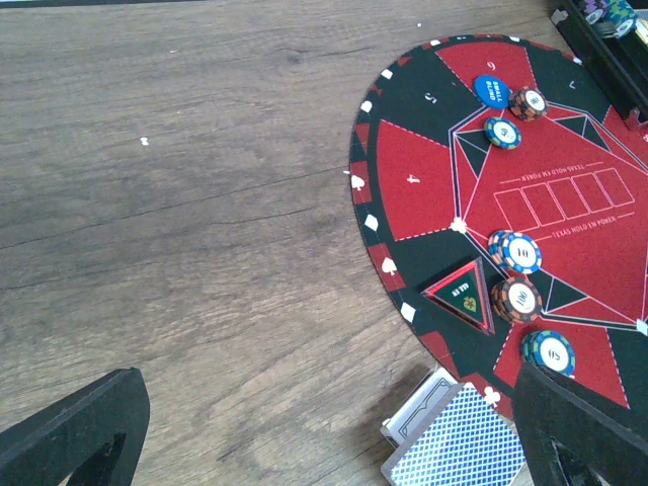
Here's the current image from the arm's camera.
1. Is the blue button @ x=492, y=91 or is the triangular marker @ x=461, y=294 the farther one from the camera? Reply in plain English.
The blue button, I'd say.
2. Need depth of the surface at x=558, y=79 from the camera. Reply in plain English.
It's about 504 mm away.
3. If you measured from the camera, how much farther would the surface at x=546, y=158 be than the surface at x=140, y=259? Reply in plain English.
145 mm behind.
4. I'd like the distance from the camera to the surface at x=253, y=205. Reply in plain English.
That's 336 mm.
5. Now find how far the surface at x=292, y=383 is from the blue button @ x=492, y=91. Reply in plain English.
roughly 393 mm
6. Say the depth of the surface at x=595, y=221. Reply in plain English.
The depth is 422 mm.
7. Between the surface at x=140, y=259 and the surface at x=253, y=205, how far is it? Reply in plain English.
My estimate is 98 mm.
